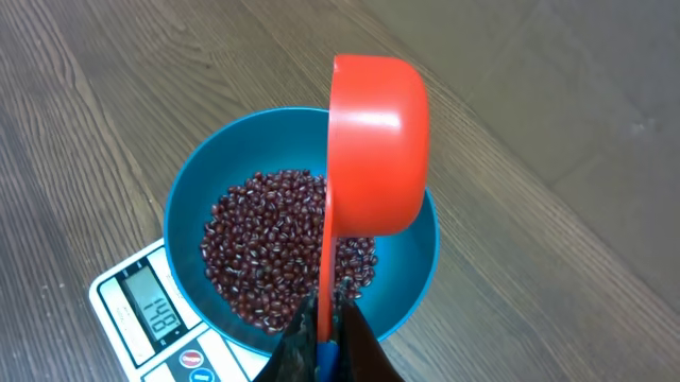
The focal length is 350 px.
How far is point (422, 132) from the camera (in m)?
0.101
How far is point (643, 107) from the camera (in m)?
0.302
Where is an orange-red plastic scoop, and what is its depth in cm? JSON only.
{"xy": [378, 120], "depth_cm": 9.8}
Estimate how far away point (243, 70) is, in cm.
40.2
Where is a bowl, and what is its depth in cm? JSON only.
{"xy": [272, 141], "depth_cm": 26.6}
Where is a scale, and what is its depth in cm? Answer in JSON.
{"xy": [168, 348], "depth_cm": 23.6}
